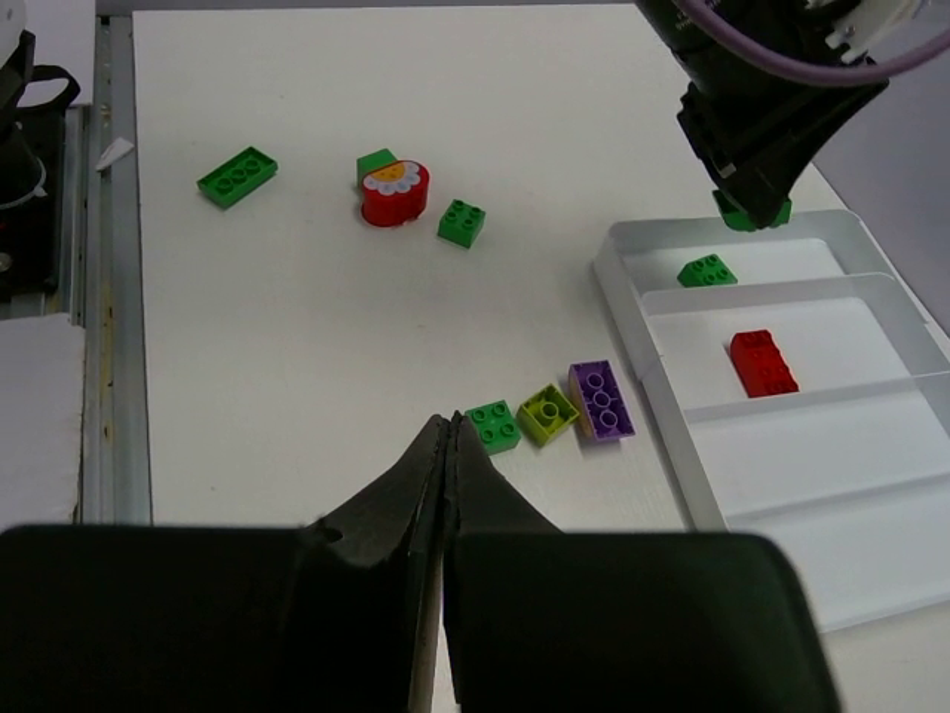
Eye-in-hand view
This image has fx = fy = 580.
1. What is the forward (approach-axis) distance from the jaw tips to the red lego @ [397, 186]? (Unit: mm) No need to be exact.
352 millimetres.
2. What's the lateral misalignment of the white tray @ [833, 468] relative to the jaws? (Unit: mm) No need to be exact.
289 millimetres right.
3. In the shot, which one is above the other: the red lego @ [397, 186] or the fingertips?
The red lego @ [397, 186].
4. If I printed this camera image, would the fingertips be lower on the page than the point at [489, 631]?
No.
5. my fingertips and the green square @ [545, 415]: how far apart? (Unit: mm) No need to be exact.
296 millimetres.
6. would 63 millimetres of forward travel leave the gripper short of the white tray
Yes.
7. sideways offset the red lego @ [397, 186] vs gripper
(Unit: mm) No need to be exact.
63 millimetres left.
